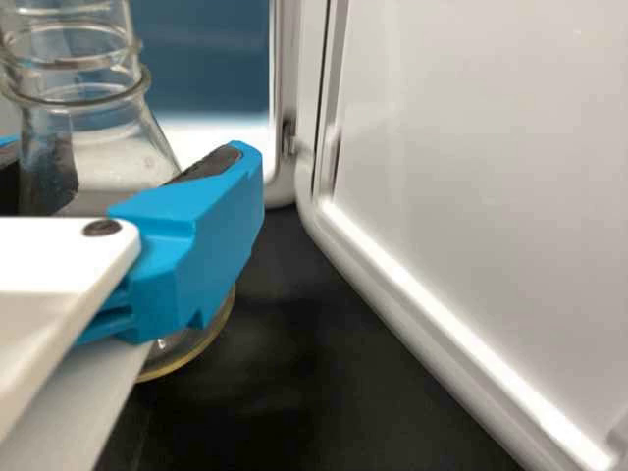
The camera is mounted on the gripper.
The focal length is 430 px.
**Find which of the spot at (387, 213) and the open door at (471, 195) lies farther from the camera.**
the spot at (387, 213)

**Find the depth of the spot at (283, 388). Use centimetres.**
20.3 cm

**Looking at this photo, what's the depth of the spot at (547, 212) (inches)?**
5.7 in

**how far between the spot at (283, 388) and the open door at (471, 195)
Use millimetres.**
121 mm

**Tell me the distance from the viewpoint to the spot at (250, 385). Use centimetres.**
20.3 cm

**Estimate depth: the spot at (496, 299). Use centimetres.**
17.6 cm

